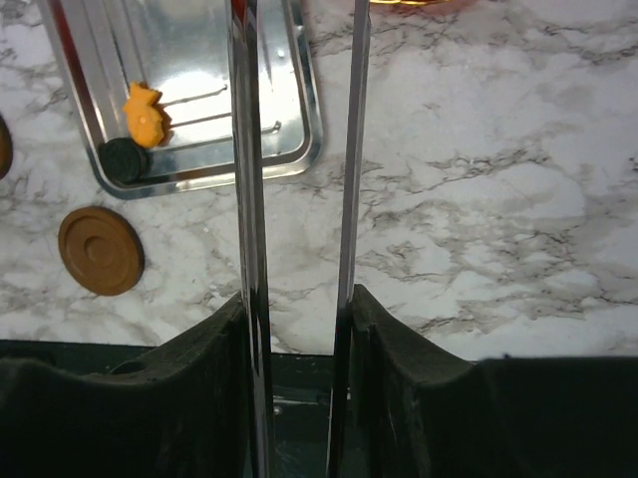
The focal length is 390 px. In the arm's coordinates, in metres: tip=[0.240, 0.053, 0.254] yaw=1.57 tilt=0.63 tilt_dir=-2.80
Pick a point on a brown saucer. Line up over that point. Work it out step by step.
Brown saucer: pixel (101, 246)
Spot straight below the gripper: (371, 189)
Offset right in the picture ≈ -0.311 m
Offset up in the picture ≈ -0.075 m
Picture right, in the arm's axes = (cos(yaw), sin(yaw)) = (cos(1.57), sin(1.57)) = (0.001, 1.000)
Picture up, in the arm's axes = (-sin(yaw), cos(yaw)) = (-1.000, 0.001)
Move = offset right × picture right + offset up × picture up = -0.311 × (0.001, 1.000) + (-0.075) × (-1.000, 0.001) = (0.075, -0.311) m
Goal = tip + move = (0.240, 0.053) + (0.075, -0.311) = (0.315, -0.258) m
Length of the move = √(0.075² + (-0.311)²) = 0.320 m
Lined up before the move (within 0.02 m)? 0.320 ≥ 0.02, so no
